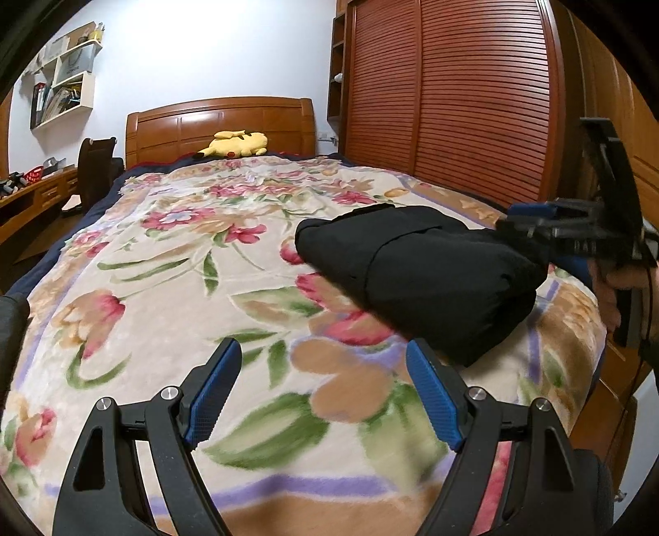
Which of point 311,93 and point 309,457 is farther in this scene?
point 311,93

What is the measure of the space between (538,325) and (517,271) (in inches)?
6.25

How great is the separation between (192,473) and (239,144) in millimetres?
1749

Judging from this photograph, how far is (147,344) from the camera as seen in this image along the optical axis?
225 millimetres

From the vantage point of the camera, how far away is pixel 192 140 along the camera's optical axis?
1435 mm

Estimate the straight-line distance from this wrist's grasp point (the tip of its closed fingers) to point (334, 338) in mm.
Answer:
136

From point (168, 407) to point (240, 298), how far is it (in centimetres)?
25.9

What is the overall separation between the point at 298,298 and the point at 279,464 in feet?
0.697

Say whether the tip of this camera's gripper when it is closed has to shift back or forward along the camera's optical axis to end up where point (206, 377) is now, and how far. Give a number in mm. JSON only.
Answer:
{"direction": "back", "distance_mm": 48}

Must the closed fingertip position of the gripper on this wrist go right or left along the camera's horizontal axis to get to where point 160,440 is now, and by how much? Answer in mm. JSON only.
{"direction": "left", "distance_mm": 46}

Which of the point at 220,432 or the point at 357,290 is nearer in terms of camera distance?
the point at 220,432

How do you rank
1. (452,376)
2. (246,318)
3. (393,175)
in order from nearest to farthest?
(452,376) → (246,318) → (393,175)

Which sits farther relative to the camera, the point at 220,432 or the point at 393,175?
the point at 393,175

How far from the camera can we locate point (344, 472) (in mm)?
133

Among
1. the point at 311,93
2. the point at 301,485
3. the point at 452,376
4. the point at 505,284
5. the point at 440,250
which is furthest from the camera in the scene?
the point at 311,93

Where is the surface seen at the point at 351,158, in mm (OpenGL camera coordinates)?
(186, 801, -1584)

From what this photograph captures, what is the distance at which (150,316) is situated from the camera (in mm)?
265

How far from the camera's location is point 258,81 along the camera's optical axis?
58.13 inches

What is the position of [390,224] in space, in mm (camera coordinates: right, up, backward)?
(90, 72, -330)

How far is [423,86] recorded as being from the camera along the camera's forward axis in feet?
2.866

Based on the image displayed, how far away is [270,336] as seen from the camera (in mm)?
260

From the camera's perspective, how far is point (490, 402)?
0.065 metres

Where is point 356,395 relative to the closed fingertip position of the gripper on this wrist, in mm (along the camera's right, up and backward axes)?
(28, -63, -67)

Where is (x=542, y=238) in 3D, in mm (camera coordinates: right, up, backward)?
(229, 41, -193)

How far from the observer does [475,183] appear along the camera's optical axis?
32.40 inches

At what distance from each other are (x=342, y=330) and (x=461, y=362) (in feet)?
0.433

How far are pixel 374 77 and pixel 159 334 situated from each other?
63.80 inches
